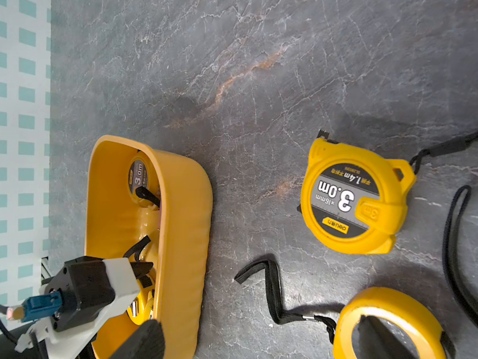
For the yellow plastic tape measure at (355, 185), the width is 0.060 m.
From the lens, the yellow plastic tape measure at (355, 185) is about 0.150 m away.
